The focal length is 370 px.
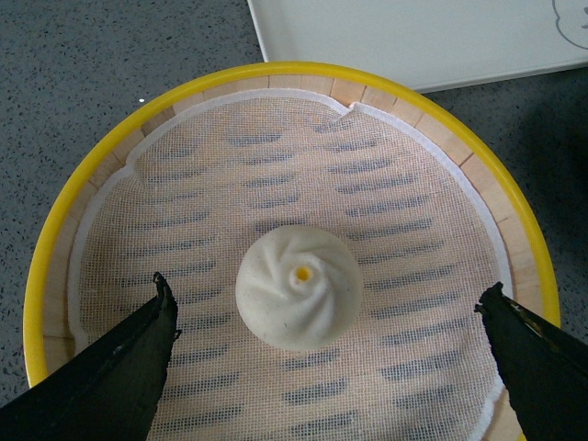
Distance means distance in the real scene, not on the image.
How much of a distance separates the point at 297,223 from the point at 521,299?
0.111m

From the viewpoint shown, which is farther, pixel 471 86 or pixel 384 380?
pixel 471 86

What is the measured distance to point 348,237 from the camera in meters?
0.191

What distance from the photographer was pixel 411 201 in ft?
0.658

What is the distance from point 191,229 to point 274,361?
0.076m

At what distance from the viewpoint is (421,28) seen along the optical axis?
289mm

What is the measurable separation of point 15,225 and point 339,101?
198 millimetres

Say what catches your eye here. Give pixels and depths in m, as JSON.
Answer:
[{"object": "white pleated bun", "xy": [299, 288], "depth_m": 0.144}, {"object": "tray", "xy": [413, 38], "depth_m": 0.284}]

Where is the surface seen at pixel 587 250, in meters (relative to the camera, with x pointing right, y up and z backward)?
(0.186, -0.015, -0.230)

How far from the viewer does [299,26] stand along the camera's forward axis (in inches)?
10.99

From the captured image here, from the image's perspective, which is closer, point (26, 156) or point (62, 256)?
point (62, 256)

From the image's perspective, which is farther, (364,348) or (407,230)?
(407,230)

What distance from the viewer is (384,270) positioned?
18.6 cm

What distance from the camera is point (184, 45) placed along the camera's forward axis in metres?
0.264

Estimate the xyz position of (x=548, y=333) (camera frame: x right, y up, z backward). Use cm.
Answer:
(5.6, -2.4, -8.0)

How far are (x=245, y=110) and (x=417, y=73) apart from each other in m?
0.146

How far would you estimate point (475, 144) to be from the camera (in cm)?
17.6

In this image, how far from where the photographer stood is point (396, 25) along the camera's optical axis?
288 mm
